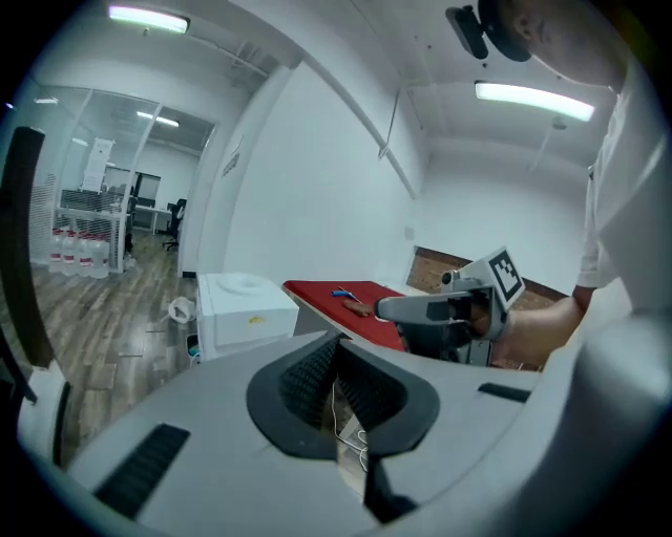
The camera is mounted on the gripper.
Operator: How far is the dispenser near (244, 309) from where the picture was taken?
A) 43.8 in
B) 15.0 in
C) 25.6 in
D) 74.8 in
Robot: B) 15.0 in
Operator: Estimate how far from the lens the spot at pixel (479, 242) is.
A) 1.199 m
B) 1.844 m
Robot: B) 1.844 m
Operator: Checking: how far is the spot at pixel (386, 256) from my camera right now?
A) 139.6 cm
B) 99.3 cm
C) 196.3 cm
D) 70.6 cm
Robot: C) 196.3 cm
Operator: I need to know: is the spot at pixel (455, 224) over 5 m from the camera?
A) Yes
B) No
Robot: B) No
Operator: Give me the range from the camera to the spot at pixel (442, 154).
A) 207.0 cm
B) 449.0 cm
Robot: A) 207.0 cm
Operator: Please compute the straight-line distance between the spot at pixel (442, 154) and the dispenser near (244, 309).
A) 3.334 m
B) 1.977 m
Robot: A) 3.334 m
